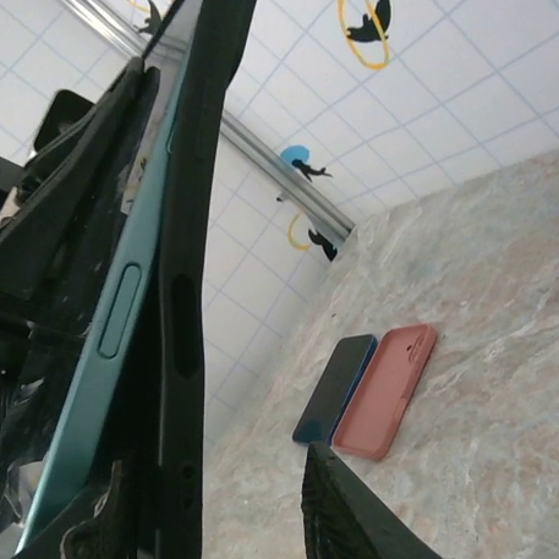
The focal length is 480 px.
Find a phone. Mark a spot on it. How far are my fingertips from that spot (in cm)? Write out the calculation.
Where the fingertips would meet: pixel (224, 469), depth ≈ 9.5 cm
Phone: pixel (351, 355), depth ≈ 56.8 cm
Ahead = object depth − fingertip depth = 56.8 − 9.5 = 47.3 cm
Right of the fingertips ≈ 16.1 cm
Down from the fingertips ≈ 3.8 cm
Distance = √(ahead² + right² + down²) = √(47.3² + 16.1² + 3.8²) = 50.1 cm
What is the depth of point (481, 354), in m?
0.415
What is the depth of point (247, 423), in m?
0.704
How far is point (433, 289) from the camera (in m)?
0.536
